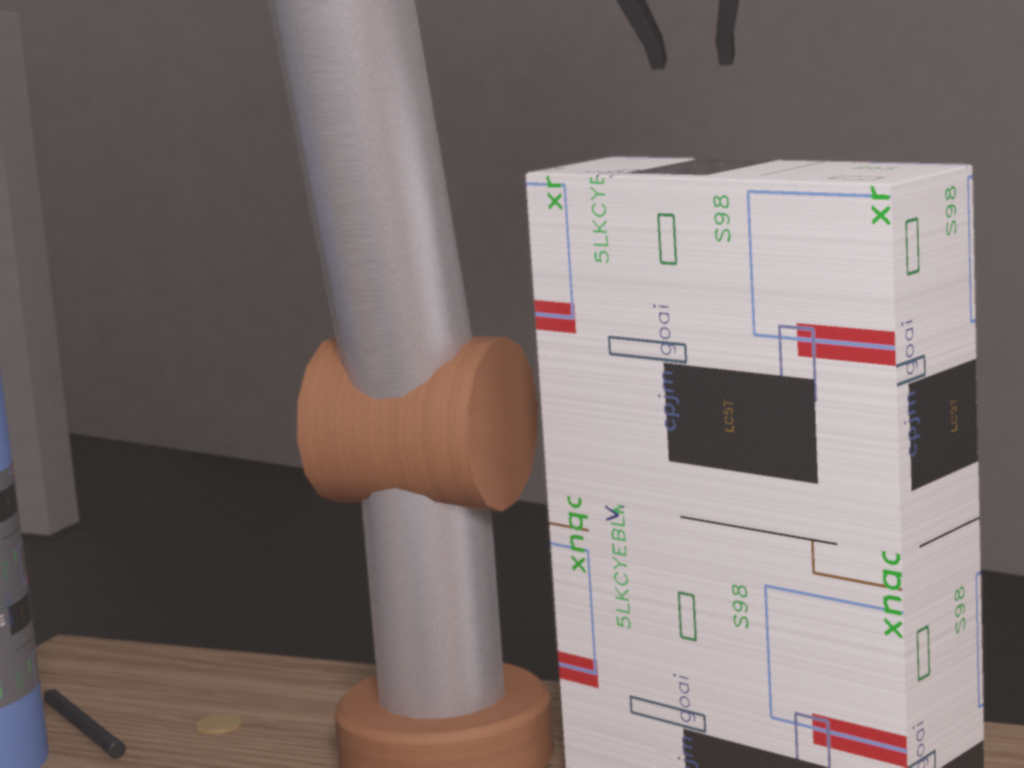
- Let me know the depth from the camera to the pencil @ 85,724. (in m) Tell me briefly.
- Looks like 1.037 meters.
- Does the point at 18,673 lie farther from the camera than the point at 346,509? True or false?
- False
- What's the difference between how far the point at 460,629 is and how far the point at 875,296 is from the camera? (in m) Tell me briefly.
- That's about 0.163 meters.
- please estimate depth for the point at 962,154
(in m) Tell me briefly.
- I'd say 3.097 meters.
